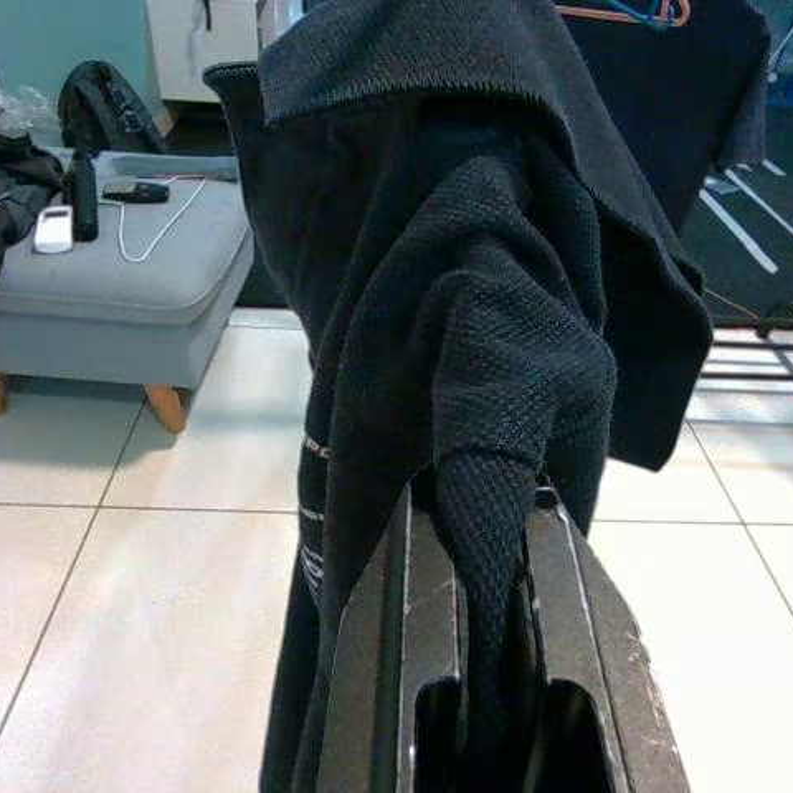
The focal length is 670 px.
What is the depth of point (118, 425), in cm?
116.0
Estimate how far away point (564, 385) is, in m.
0.092
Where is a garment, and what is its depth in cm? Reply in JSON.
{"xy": [466, 238], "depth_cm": 10.7}
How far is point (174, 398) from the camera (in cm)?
112.4
